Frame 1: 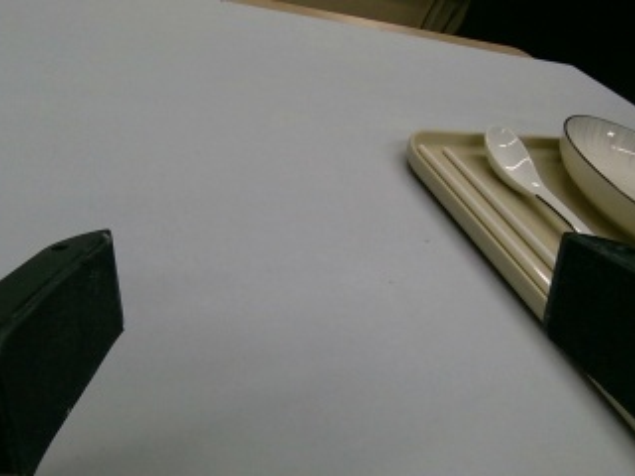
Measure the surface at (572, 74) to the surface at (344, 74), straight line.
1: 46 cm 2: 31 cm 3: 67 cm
1
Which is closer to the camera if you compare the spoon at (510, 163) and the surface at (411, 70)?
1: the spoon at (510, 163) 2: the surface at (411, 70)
1
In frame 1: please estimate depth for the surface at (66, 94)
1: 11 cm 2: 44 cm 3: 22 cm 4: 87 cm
3
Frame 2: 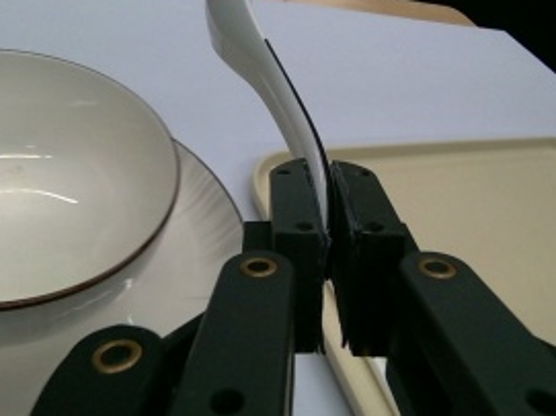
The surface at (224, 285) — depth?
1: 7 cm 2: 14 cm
1
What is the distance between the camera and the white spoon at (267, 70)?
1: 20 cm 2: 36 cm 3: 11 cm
3
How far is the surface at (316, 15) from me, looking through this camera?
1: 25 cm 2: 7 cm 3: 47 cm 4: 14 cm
3
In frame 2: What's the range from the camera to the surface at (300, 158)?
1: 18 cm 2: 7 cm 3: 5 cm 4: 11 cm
4
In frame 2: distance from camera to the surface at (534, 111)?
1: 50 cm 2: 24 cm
1
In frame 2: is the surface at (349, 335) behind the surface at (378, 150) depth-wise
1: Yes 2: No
2
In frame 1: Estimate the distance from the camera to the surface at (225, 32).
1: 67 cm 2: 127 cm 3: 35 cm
3
